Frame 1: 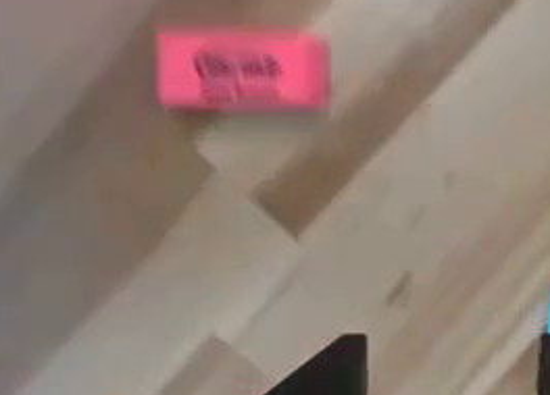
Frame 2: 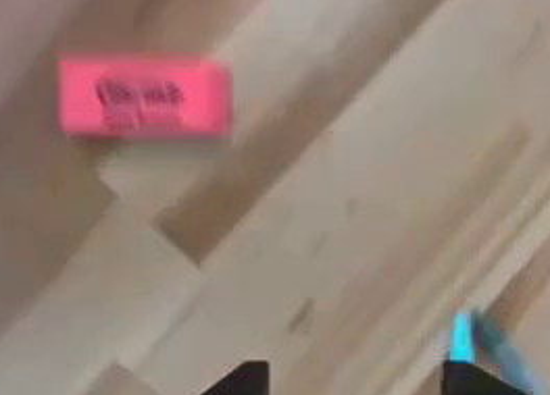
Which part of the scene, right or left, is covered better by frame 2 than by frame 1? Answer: right
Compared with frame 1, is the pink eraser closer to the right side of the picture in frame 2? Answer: no
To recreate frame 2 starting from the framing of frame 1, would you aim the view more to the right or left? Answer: right
